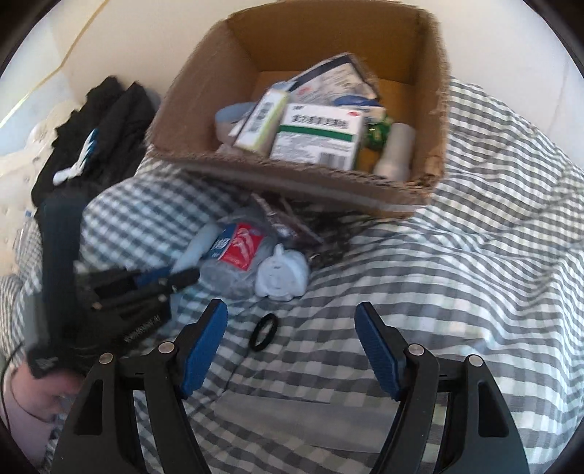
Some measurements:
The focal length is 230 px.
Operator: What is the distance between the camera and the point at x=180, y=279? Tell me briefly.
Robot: 17.7 centimeters, roughly.
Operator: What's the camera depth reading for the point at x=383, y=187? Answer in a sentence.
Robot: I'd say 12.8 centimeters.
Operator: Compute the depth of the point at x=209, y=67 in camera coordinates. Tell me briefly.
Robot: About 20.6 centimeters from the camera.
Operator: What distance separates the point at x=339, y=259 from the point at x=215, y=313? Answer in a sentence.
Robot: That's roughly 14.3 centimeters.
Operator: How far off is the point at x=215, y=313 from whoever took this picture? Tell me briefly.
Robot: 9.3 centimeters from the camera.
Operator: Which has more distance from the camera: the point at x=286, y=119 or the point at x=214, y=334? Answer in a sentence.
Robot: The farther one is the point at x=286, y=119.
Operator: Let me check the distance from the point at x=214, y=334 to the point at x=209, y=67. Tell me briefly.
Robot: Approximately 30.1 centimeters.
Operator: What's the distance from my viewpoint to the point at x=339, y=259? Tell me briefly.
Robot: Depth: 21.0 centimeters.
